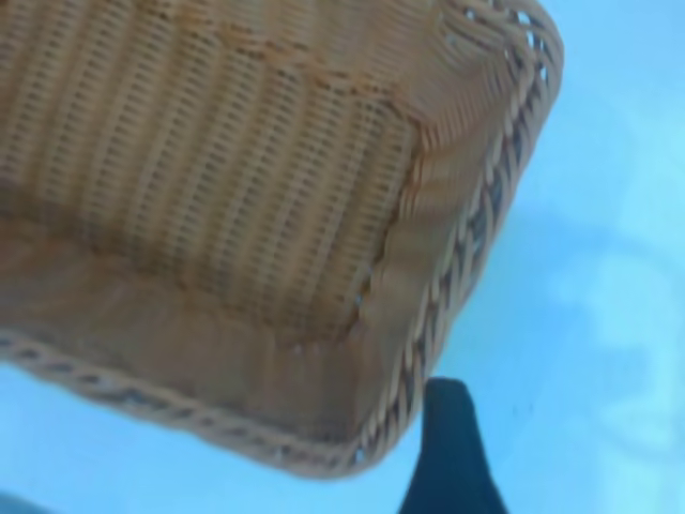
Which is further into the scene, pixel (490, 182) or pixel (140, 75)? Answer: Pixel (140, 75), I'd say.
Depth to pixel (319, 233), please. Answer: It's about 313 millimetres away.
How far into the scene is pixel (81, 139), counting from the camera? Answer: 317 millimetres or so.
